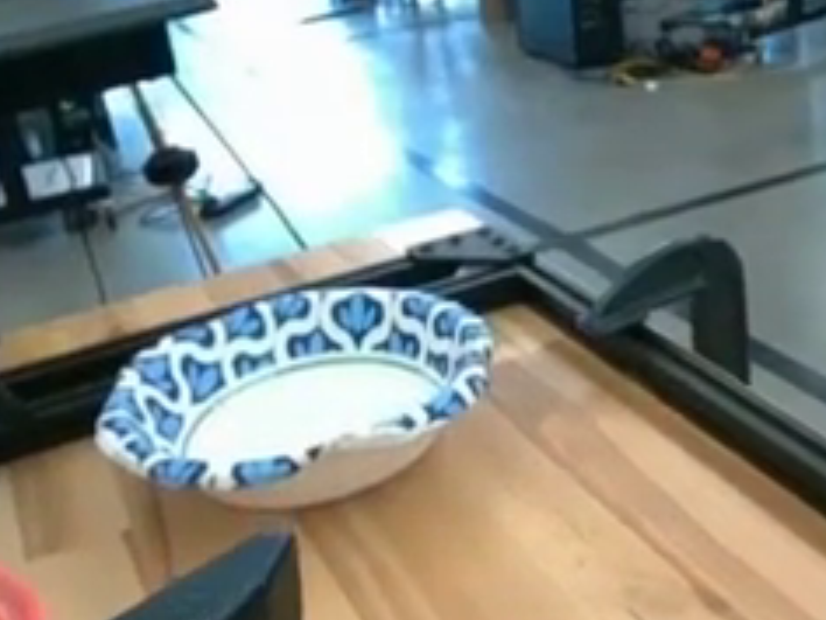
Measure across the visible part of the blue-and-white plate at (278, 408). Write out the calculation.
Physical size ~ 17.5 cm
Edge pixels: (102, 448), (489, 351)
Size in the image = sqrt((489 - 102)**2 + (448 - 351)**2) = 399 px
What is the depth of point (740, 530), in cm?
45.0
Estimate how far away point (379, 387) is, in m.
0.570
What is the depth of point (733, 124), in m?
3.795
